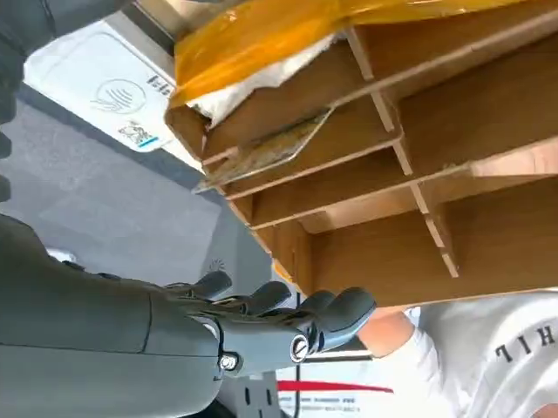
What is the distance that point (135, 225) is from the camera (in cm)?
231.7

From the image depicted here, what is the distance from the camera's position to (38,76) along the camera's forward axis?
22.2cm

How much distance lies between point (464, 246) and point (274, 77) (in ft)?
0.499

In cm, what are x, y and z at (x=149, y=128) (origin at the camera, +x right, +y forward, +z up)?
(-9.3, 26.7, 5.8)

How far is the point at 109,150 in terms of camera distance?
1621 mm

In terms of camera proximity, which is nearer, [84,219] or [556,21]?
[556,21]

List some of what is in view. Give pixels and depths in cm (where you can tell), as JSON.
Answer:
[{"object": "box", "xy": [500, 112], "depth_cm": 17.5}, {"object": "contactless symbol", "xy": [110, 96], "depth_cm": 23.9}, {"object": "thin card", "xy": [266, 147]}]

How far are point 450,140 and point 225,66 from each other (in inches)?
4.48

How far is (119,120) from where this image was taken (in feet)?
0.850

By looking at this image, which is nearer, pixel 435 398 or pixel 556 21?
pixel 556 21

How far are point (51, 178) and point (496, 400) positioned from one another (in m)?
1.990

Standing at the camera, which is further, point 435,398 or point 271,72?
point 435,398

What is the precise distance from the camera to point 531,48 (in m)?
0.180

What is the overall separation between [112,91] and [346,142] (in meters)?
0.153

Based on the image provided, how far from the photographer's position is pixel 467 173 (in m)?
0.227

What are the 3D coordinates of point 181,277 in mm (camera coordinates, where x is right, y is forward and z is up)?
(-852, 3252, -598)

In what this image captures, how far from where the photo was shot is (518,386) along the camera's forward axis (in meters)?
0.688

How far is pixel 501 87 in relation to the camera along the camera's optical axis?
18.0 cm
